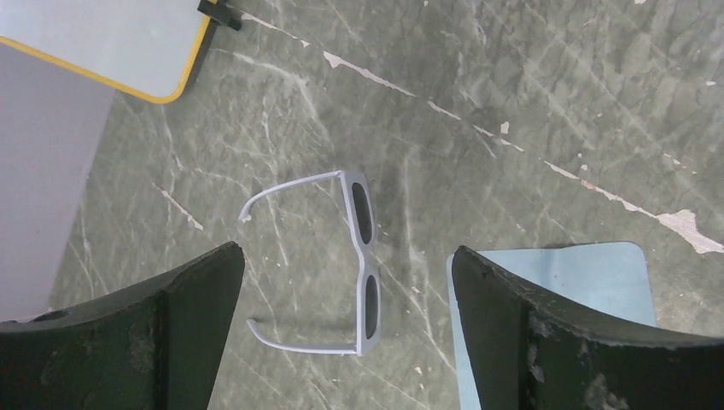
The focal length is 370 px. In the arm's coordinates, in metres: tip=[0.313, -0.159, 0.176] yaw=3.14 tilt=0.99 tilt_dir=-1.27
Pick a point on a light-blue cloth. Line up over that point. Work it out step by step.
Light-blue cloth: pixel (594, 273)
Spot straight below the gripper: (438, 237)
Gap right in the picture ≈ 0.108 m
Gap up in the picture ≈ -0.023 m
Picture right, in the arm's axes = (cos(yaw), sin(yaw)) = (cos(3.14), sin(3.14)) = (-1.000, 0.002)
Picture up, in the arm's axes = (-sin(yaw), cos(yaw)) = (-0.002, -1.000)
Move = gap right × picture right + gap up × picture up = 0.108 × (-1.000, 0.002) + (-0.023) × (-0.002, -1.000) = (-0.108, 0.023) m
Target = tip + move = (0.313, -0.159) + (-0.108, 0.023) = (0.205, -0.136) m
Distance to move = √((-0.108)² + 0.023²) = 0.110 m
Lined up before the move (within 0.02 m)? 0.110 ≥ 0.02, so no
